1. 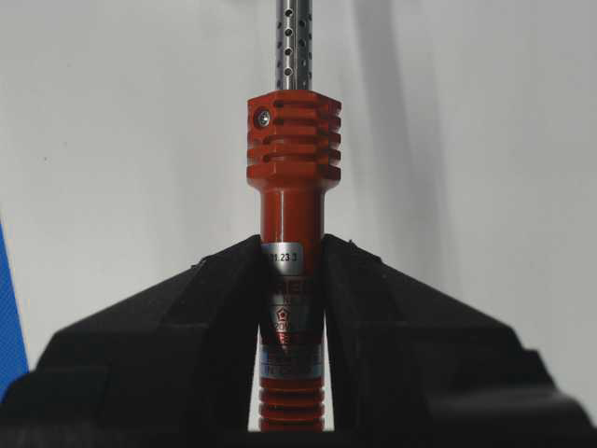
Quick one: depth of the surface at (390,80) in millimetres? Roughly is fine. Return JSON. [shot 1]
{"value_mm": 209}

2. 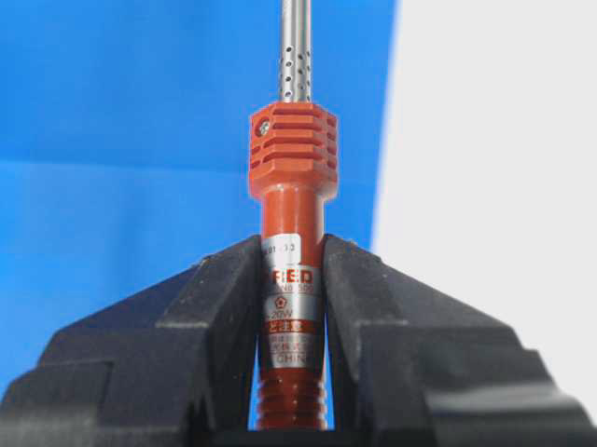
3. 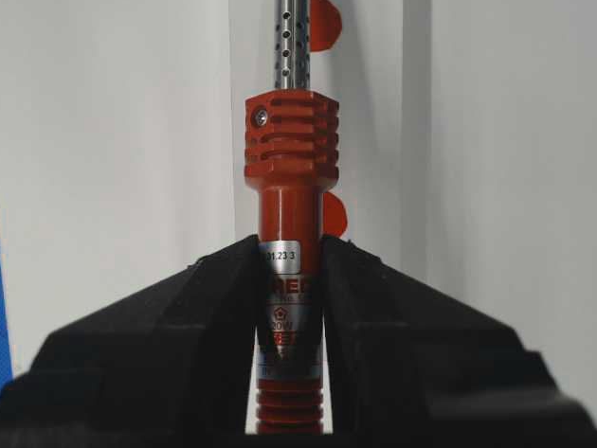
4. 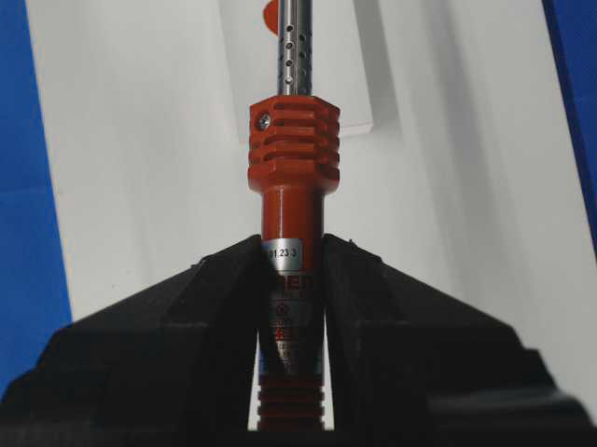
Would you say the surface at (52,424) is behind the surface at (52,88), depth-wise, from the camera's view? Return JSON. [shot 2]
{"value": false}

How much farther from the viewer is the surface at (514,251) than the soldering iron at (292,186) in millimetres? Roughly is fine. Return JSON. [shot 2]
{"value_mm": 90}

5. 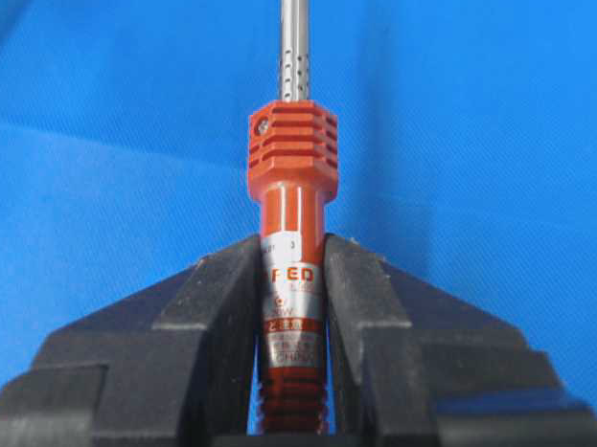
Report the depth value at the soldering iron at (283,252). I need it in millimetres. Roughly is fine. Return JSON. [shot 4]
{"value_mm": 150}

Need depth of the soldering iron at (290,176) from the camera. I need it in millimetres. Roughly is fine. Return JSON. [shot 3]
{"value_mm": 150}

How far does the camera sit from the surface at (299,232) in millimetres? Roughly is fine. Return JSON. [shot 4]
{"value_mm": 151}

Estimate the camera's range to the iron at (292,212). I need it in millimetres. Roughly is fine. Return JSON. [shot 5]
{"value_mm": 153}

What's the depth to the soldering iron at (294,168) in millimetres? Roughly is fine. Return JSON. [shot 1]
{"value_mm": 149}

